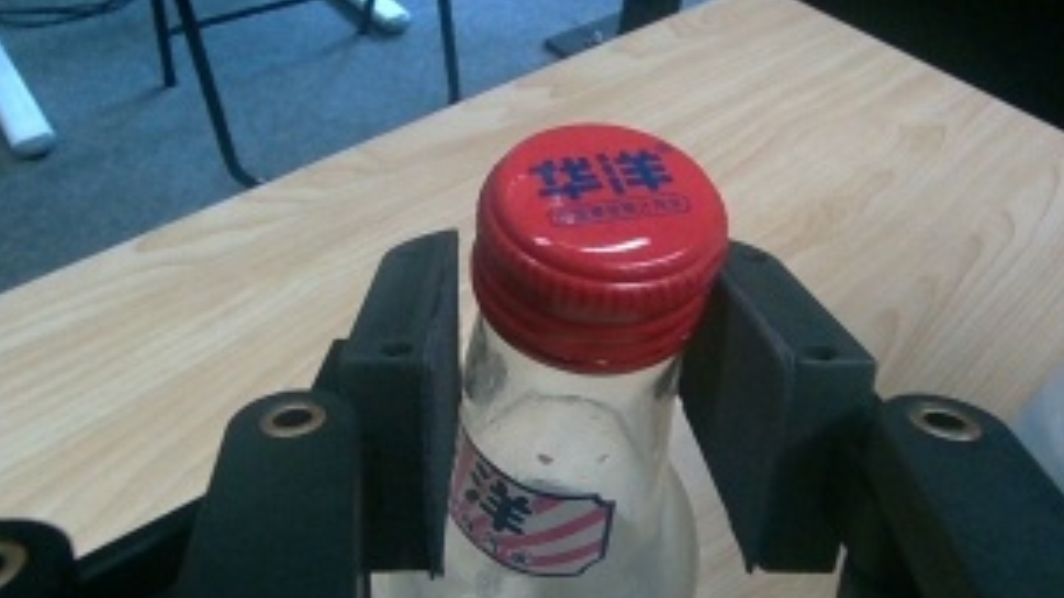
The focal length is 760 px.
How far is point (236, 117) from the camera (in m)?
1.403
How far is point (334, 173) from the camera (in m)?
0.402
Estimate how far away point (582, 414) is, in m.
0.090
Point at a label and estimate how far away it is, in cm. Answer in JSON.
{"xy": [544, 529], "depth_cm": 9.7}
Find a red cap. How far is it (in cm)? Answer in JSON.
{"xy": [600, 250], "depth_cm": 8.0}
